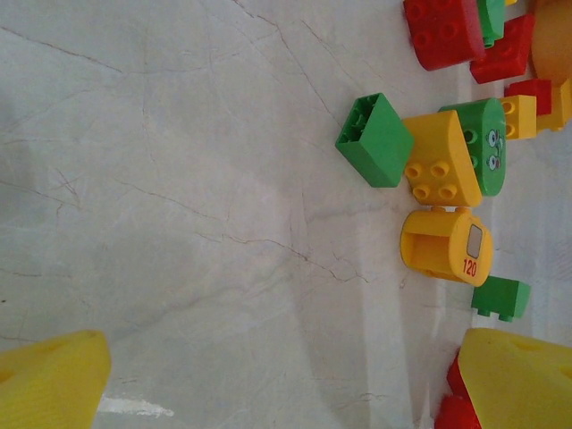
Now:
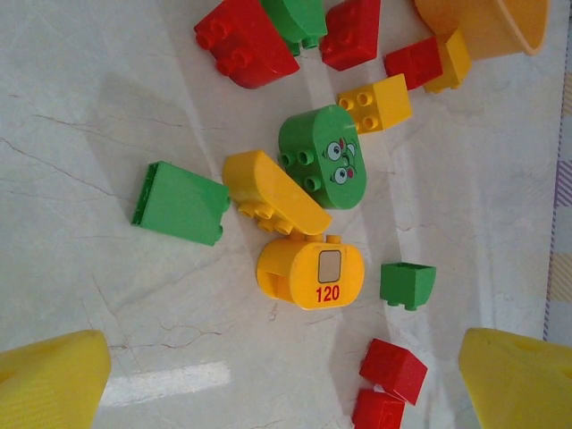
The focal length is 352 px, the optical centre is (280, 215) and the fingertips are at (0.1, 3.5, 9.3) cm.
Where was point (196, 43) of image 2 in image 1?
[402, 15]
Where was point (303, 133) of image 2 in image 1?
[472, 114]
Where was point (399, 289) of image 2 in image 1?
[496, 297]
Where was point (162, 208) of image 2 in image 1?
[374, 134]
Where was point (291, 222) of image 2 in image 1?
[460, 185]
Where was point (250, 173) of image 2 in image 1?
[442, 128]
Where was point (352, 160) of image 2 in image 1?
[500, 153]
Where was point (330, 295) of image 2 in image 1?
[470, 269]
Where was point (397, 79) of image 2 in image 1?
[532, 99]
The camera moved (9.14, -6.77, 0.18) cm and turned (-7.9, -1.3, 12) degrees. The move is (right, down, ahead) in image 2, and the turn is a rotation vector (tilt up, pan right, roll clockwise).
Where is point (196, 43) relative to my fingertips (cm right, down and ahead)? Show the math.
Match in image 1: (402, 15)
Lens distortion: small
Without the rotation = (402, 15) rotated by (7.9, 1.3, -12) degrees = (369, -82)
Parallax in x = 369 - 196 = 173 px
Pixels from centre = 369 - 280 = 89 px
Depth = (focal length · move right - pixels from centre · move ahead) / parallax = (352 · 9.14 - 89 · 0.18) / 173 = (3217.28 - 16.02) / 173 = 3201.26 / 173 = 18.5 cm
Right of the camera = (x - centre x) · depth / focal length = (196 - 280) · 18.5 / 352 = -4.4 cm
Down from the camera = (y - centre y) · depth / focal length = (43 - 215) · 18.5 / 352 = -9.0 cm
From the fingertips = (right, down, depth) - fingertips = (-4.4, -9.0, 18.5) - (0.1, 3.5, 9.3) = (-4.5, -12.5, 9.2) cm
Between the fingers? no
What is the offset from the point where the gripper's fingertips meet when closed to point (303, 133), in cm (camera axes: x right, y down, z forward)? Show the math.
Match in image 1: (472, 114)
Lens distortion: small
Without the rotation = (472, 114) rotated by (7.9, 1.3, -12) degrees = (462, 15)
Parallax in x = 462 - 303 = 159 px
Pixels from centre = 462 - 280 = 182 px
Depth = (focal length · move right - pixels from centre · move ahead) / parallax = (352 · 9.14 - 182 · 0.18) / 159 = (3217.28 - 32.76) / 159 = 3184.52 / 159 = 20.0 cm
Right of the camera = (x - centre x) · depth / focal length = (303 - 280) · 20.0 / 352 = 1.3 cm
Down from the camera = (y - centre y) · depth / focal length = (133 - 215) · 20.0 / 352 = -4.7 cm
From the fingertips = (right, down, depth) - fingertips = (1.3, -4.7, 20.0) - (0.1, 3.5, 9.3) = (1.2, -8.2, 10.7) cm
Between the fingers? no
